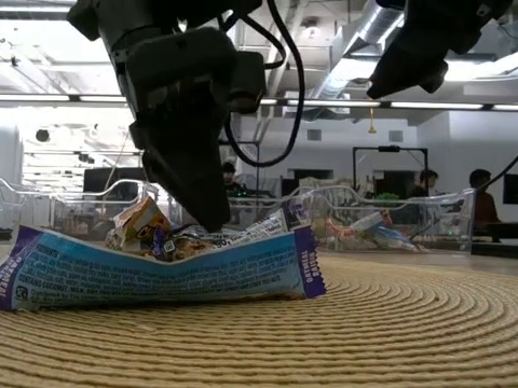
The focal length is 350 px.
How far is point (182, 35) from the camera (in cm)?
18.8
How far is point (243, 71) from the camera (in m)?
0.268
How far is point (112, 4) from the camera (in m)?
0.263
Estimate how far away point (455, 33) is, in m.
0.293
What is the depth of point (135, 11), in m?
0.261
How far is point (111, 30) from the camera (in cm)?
26.4
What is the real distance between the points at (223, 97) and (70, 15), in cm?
14.0
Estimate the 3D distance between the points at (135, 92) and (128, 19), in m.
0.112
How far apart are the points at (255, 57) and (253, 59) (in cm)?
0.3
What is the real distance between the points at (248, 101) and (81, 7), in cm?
15.4
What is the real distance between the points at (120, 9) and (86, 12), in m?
0.042
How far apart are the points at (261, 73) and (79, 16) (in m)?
0.156
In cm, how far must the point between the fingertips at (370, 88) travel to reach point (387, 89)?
2.2
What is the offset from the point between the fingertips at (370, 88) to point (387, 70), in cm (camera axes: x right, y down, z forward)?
0.7, -1.0, -2.1
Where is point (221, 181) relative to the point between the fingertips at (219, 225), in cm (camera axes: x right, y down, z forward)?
0.2, -3.2, -2.0
